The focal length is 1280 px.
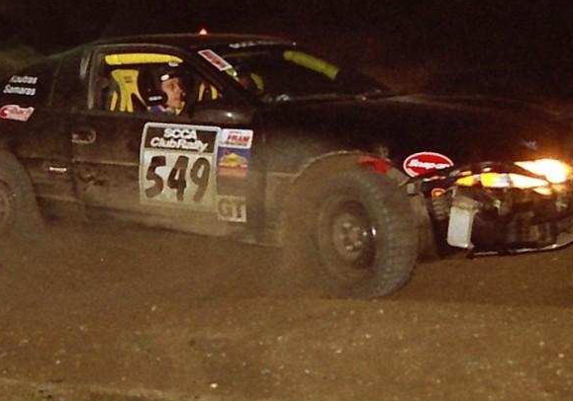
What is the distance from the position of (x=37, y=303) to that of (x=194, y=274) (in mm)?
976

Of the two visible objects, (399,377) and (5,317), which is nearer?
(399,377)

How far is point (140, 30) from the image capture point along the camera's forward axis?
2273 centimetres

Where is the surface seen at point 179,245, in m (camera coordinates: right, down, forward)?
(-0.67, 0.28, 7.99)

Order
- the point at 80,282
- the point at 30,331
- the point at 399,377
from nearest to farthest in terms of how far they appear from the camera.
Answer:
the point at 399,377 → the point at 30,331 → the point at 80,282

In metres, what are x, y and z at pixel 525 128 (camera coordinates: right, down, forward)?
(1.22, -0.37, 6.51)

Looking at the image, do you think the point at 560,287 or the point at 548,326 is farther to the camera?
the point at 560,287

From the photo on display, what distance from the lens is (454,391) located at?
5.05 meters

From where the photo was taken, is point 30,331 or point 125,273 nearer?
point 30,331

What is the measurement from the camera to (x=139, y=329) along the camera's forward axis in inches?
242

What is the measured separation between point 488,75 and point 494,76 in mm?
109

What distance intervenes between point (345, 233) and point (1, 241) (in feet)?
8.87

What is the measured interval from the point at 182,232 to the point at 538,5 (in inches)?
520

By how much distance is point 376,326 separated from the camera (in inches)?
229

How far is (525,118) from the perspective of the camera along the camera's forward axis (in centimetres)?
670

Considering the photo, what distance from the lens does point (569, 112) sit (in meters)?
11.9

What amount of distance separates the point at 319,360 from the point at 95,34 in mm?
18033

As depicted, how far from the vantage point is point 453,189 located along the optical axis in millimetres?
6178

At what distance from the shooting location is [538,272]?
7.08 meters

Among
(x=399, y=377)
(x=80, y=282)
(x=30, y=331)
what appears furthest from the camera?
(x=80, y=282)

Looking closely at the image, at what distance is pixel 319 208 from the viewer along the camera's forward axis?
257 inches

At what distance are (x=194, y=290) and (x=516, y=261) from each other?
6.06 feet

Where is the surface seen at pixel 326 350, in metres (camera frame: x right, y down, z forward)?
(0.17, 0.66, 5.60)
